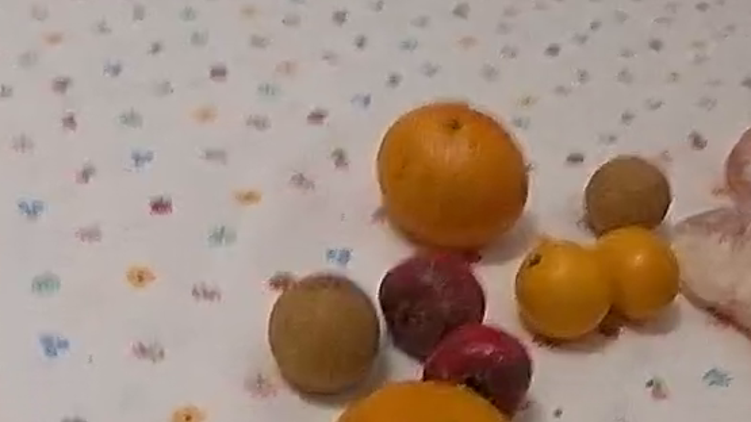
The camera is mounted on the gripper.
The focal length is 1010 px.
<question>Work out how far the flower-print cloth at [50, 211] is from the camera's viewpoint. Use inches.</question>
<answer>Looks like 10.8 in.</answer>
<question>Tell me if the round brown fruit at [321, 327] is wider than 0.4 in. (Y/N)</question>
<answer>Y.</answer>
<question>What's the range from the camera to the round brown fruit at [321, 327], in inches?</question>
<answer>Its depth is about 8.8 in.</answer>
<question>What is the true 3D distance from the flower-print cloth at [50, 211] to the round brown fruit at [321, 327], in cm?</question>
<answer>I get 9.9 cm.</answer>
